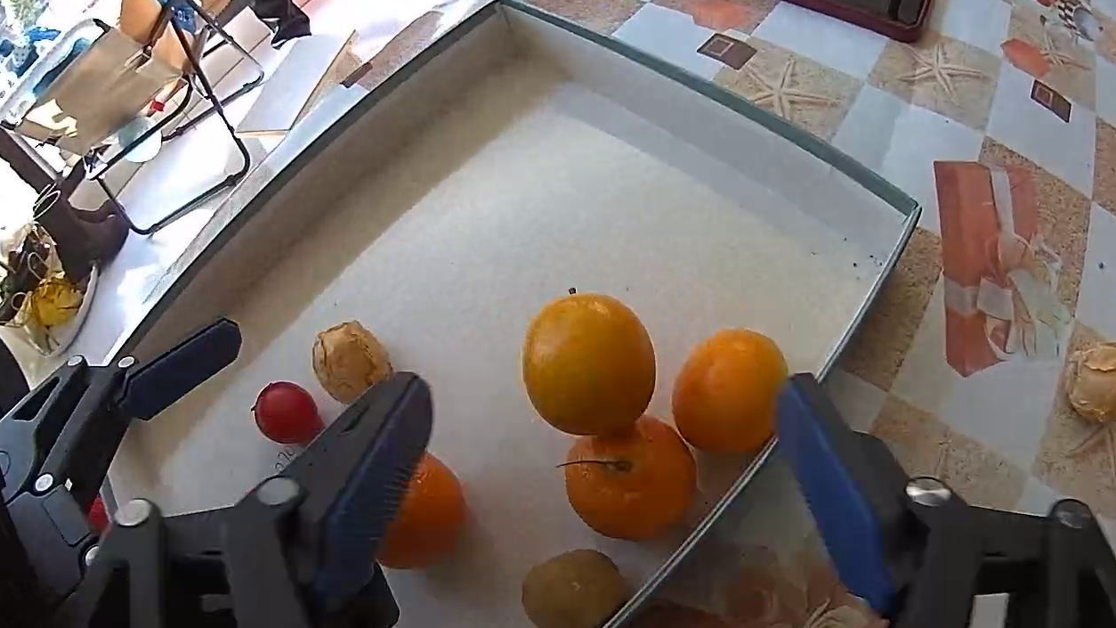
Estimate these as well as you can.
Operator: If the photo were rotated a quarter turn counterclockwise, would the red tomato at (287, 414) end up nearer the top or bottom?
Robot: bottom
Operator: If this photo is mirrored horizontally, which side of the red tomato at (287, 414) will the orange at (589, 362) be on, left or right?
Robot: left
